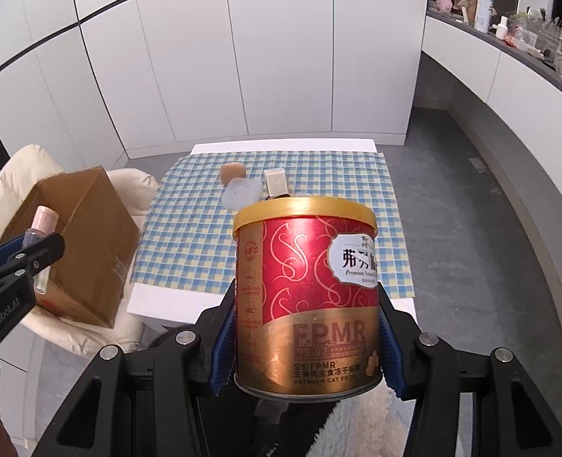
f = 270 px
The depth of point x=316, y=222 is 9 cm.
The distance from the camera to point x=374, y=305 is 9 cm.
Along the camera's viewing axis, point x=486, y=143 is 127 cm out.
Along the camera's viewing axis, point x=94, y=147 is 127 cm out.
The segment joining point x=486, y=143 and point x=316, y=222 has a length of 182 cm.
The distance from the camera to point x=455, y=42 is 66 cm.
